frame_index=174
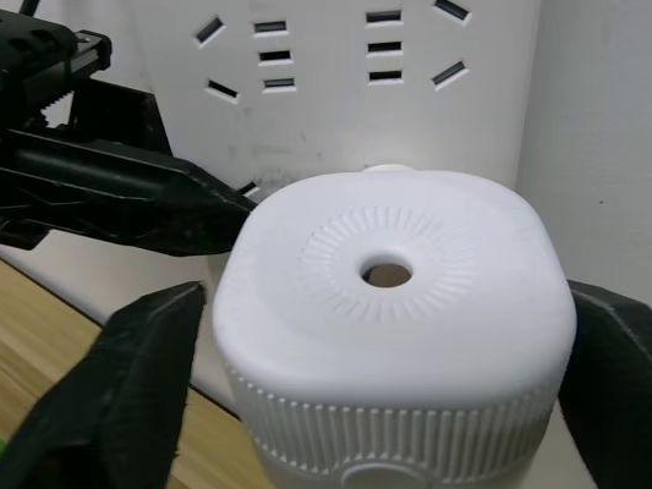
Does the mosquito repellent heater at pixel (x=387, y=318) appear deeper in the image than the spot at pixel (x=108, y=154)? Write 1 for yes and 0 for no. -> 0
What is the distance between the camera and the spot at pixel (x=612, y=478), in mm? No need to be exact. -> around 70 millimeters
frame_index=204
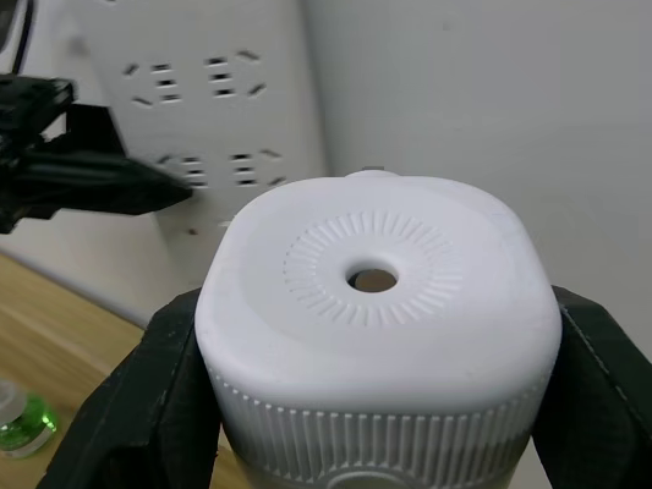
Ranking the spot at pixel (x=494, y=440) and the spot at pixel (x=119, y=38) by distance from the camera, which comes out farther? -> the spot at pixel (x=119, y=38)
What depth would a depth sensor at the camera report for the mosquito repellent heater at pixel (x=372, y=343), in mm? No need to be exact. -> around 66 millimeters
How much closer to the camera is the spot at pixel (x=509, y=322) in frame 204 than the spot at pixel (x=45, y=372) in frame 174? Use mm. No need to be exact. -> 285 millimeters
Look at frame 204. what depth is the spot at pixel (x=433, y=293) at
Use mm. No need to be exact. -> around 73 millimeters
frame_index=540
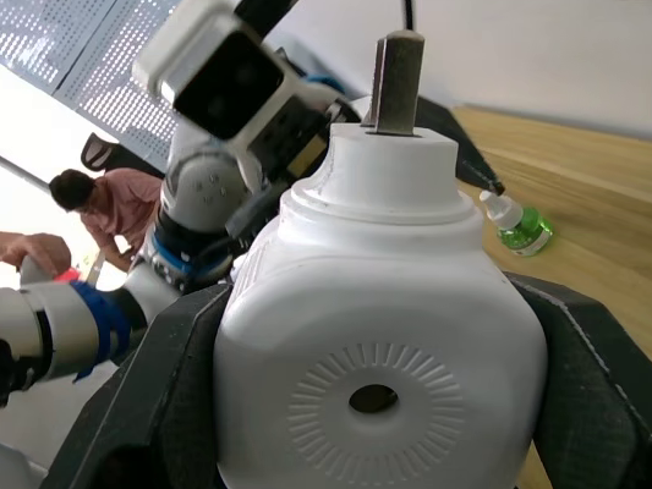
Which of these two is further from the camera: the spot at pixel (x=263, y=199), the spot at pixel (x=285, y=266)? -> the spot at pixel (x=263, y=199)
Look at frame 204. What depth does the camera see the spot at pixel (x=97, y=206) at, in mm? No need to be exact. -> around 206 millimeters
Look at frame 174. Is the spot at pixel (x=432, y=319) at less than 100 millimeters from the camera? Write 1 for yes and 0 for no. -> 1
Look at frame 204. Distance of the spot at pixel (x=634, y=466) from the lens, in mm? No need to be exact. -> around 59 millimeters
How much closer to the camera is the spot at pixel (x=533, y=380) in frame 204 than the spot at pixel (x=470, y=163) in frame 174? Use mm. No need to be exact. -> 49 millimeters
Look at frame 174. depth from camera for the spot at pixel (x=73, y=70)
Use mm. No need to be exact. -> around 136 millimeters
